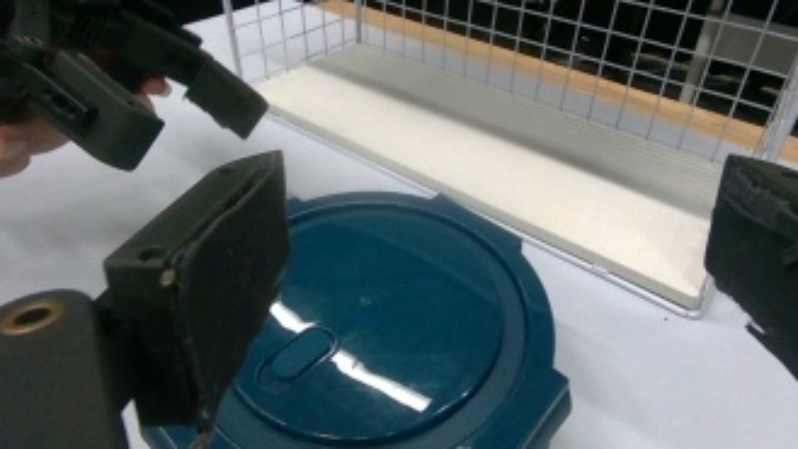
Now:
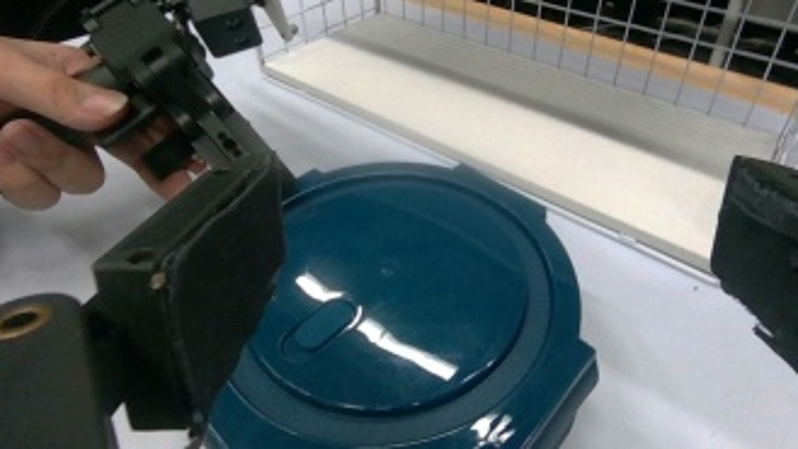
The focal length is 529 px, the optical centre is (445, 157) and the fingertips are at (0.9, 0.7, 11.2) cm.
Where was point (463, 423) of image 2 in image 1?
out of view
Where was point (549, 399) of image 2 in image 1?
[523, 429]
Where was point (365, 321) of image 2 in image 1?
[338, 352]
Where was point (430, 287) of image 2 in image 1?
[408, 317]
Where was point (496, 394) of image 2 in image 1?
[470, 424]
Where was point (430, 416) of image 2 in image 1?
[404, 446]
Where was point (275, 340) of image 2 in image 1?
[252, 370]
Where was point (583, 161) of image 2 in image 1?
[558, 193]
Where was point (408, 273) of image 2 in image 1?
[385, 302]
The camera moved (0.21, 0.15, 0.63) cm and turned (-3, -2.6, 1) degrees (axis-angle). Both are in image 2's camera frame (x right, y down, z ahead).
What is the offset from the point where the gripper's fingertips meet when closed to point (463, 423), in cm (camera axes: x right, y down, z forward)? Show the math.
In image 1: out of view, so can't triangulate
Estimated depth: about 16.1 cm
Right of the camera = (x - centre x) * depth / focal length = (463 - 445) * 16.1 / 529 = 0.5 cm
Down from the camera = (y - centre y) * depth / focal length = (423 - 157) * 16.1 / 529 = 8.1 cm
Offset = (right, down, depth) - fingertips = (0.5, 8.1, 16.1) - (0.9, 0.7, 11.2) = (-0.4, 7.4, 4.9) cm
Would the fingertips close on that exact spot? no
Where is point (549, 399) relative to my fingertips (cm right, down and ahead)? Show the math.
In image 1: (523, 429)
Lens distortion: small
With the camera's turn undone = (523, 429) rotated by (3, 2.6, -1) degrees = (550, 395)
Parallax in y = 395 - 399 = -4 px, too small to triangulate
Estimated depth: about 16.8 cm
Right of the camera = (x - centre x) * depth / focal length = (549 - 445) * 16.8 / 529 = 3.3 cm
Down from the camera = (y - centre y) * depth / focal length = (399 - 157) * 16.8 / 529 = 7.7 cm
Offset = (right, down, depth) - fingertips = (3.3, 7.7, 16.8) - (0.9, 0.7, 11.2) = (2.4, 7.0, 5.6) cm
Would the fingertips close on that exact spot? no
